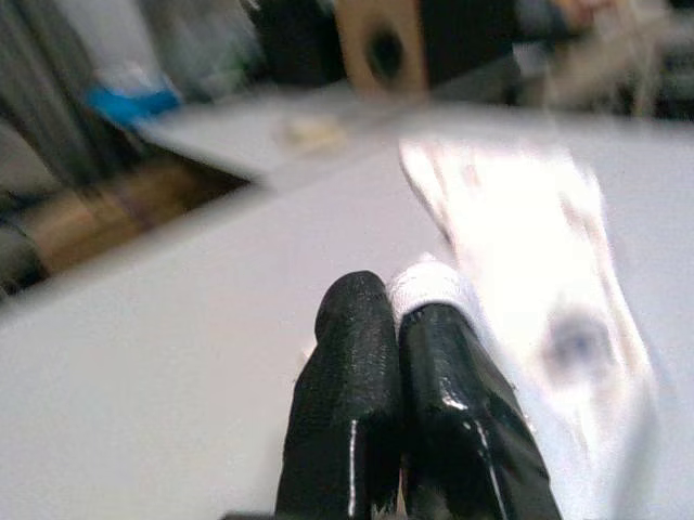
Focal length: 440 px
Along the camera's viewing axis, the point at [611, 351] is 25.7 cm out.
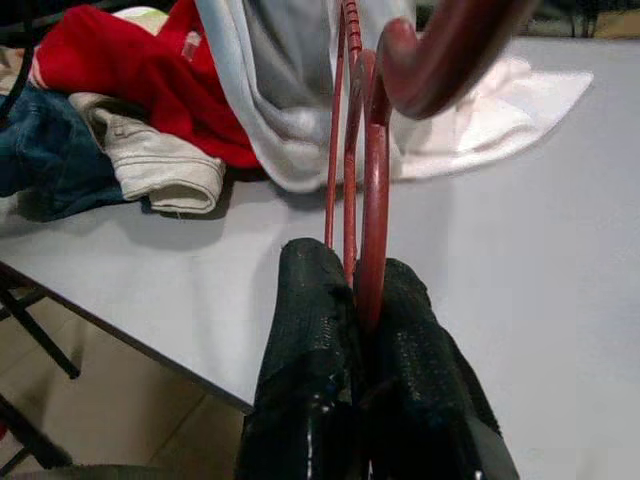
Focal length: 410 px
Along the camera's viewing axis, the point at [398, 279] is 7.5 cm out.
